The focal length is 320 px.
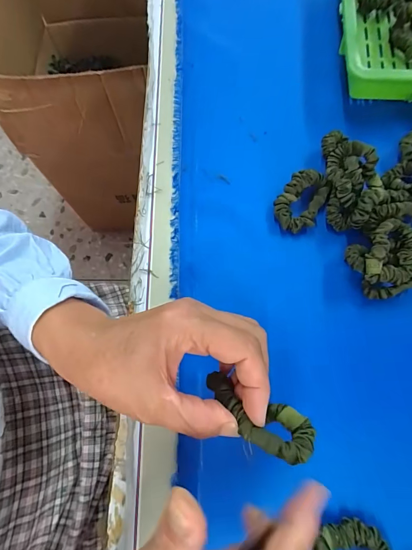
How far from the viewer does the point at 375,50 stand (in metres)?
0.372

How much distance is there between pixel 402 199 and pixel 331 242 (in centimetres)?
7.2

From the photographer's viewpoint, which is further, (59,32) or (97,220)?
(97,220)

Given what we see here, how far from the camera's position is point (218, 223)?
1.115 ft

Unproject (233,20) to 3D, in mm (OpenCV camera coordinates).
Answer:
(35, -328, 409)

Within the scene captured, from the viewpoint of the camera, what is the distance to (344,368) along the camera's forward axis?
308 millimetres

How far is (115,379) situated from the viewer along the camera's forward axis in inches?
7.13

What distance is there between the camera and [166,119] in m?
0.369

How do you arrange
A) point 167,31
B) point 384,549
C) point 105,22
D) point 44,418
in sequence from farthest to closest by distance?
1. point 105,22
2. point 167,31
3. point 44,418
4. point 384,549

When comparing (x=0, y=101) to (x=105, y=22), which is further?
(x=105, y=22)

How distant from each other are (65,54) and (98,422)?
3.118ft

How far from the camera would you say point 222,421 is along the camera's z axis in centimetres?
18.2

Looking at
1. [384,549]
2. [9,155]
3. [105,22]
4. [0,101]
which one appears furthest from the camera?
[9,155]

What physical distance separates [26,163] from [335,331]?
1.219 m

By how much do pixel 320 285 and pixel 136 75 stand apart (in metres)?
0.459

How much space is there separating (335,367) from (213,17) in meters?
0.450

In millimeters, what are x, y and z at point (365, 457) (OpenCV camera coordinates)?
(141, 161, 281)

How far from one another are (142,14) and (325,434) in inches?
37.03

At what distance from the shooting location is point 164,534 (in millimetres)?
145

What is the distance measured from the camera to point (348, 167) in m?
0.294

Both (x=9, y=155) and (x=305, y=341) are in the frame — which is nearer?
(x=305, y=341)

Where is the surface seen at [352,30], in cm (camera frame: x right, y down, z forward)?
(15.3, -25.5, 33.1)

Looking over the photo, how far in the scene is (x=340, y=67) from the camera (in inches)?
14.84
